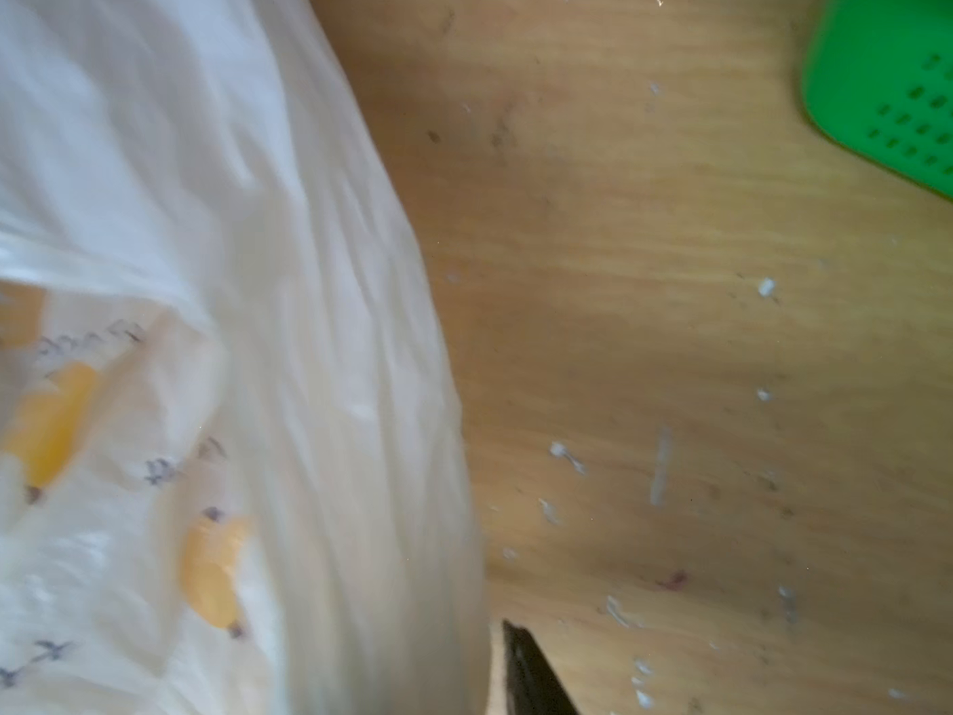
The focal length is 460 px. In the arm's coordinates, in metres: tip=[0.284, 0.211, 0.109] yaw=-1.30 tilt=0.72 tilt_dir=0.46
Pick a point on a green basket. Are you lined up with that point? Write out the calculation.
Green basket: at (934, 85)
Where the gripper would land, going straight down: (478, 588)
Error right in the image ≈ 0.168 m
Error up in the image ≈ 0.166 m
Image right, in the arm's axes = (cos(yaw), sin(yaw)) = (cos(-1.30), sin(-1.30)) = (0.267, -0.964)
Image up, in the arm's axes = (-sin(yaw), cos(yaw)) = (0.964, 0.267)
Move = error right × image right + error up × image up = 0.168 × (0.267, -0.964) + 0.166 × (0.964, 0.267) = (0.205, -0.118) m
New position = tip + move = (0.284, 0.211) + (0.205, -0.118) = (0.489, 0.093) m
Length of the move = √(0.205² + (-0.118)²) = 0.237 m
Lined up (within 0.02 m)? 0.237 ≥ 0.02, so no
